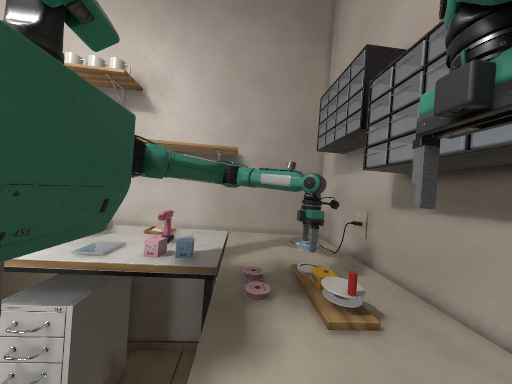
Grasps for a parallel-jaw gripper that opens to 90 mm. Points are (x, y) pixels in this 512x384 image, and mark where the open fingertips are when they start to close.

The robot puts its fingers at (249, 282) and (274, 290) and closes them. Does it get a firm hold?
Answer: No

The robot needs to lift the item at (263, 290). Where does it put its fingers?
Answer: [[241, 291], [273, 294]]

